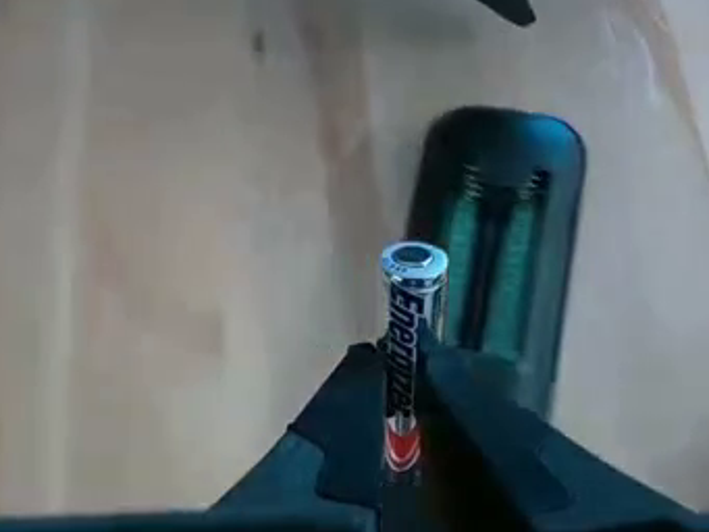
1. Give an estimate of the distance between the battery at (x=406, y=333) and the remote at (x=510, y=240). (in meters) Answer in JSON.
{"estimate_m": 0.065}
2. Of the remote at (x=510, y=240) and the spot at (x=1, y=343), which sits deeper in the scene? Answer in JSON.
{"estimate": "spot at (x=1, y=343)"}
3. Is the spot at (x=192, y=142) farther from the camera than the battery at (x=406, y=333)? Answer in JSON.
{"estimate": true}
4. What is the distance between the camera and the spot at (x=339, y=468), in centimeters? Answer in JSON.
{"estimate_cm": 6.6}
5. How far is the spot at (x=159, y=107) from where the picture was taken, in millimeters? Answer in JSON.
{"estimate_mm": 200}
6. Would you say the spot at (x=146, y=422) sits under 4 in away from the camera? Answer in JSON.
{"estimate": false}
